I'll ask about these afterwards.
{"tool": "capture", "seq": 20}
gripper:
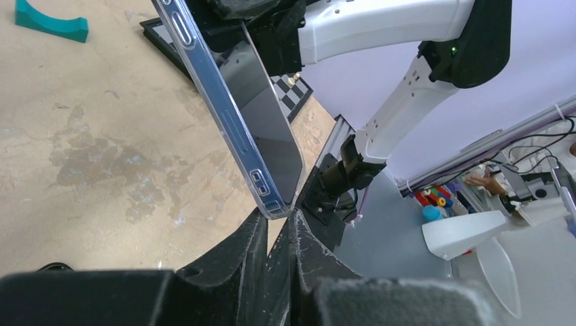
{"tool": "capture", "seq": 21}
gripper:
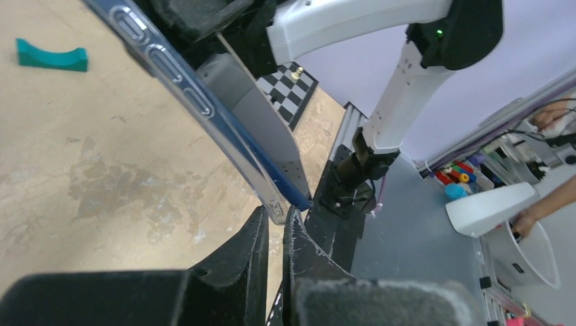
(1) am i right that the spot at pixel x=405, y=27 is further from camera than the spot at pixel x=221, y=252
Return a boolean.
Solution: True
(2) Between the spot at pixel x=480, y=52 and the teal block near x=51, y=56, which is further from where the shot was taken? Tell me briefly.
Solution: The teal block near x=51, y=56, I'd say.
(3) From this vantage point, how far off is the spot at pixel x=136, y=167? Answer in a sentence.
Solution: Its depth is about 404 millimetres.
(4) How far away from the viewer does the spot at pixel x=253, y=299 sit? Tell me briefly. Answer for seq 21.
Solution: About 71 millimetres.
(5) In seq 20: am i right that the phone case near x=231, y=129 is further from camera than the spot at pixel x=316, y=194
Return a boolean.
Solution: False
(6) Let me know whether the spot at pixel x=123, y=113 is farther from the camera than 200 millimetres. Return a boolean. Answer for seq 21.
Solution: True
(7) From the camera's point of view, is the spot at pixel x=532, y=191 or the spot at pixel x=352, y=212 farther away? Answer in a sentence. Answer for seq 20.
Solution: The spot at pixel x=532, y=191 is the farther one.
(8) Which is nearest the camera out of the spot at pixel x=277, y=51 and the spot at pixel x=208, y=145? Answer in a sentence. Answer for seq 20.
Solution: The nearer one is the spot at pixel x=277, y=51.
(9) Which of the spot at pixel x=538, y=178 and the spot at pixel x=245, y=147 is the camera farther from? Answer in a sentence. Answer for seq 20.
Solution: The spot at pixel x=538, y=178 lies farther out.
